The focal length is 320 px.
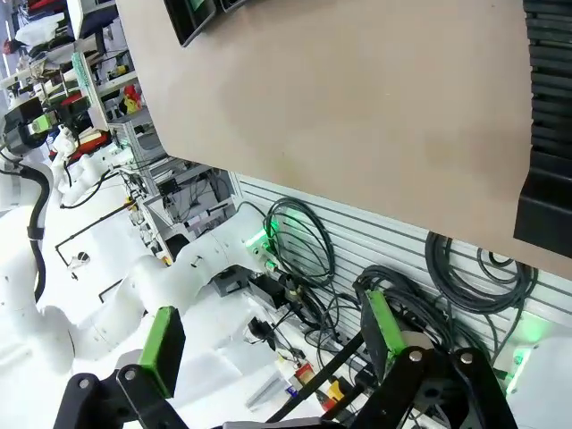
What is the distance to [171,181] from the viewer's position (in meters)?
2.317

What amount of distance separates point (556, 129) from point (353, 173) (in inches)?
8.35

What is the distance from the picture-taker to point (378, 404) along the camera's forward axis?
76 millimetres

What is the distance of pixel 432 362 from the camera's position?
9.2 centimetres

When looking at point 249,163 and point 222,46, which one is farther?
point 249,163

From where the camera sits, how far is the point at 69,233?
2436mm

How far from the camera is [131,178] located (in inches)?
94.14

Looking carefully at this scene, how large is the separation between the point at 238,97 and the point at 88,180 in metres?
2.042

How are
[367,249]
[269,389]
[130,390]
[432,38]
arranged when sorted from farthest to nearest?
1. [269,389]
2. [367,249]
3. [432,38]
4. [130,390]

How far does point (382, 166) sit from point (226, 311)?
3.483m

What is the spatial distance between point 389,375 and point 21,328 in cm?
78.4

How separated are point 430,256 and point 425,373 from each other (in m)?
0.417

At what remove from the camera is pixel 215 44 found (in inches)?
15.78

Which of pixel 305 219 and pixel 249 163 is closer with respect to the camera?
pixel 249 163

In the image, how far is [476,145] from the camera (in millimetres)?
203

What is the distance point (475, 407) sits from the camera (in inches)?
2.78

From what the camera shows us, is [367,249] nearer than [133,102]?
Yes

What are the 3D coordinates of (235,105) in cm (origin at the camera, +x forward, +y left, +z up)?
(44.0, 7.5, 16.9)

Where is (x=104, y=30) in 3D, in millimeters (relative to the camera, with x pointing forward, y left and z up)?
(3507, 2615, 2737)

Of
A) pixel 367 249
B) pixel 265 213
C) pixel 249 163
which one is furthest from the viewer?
pixel 265 213

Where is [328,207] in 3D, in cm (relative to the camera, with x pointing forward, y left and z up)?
(65.1, -8.3, 3.0)

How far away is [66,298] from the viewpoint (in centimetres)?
236.9

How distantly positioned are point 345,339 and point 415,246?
432 mm
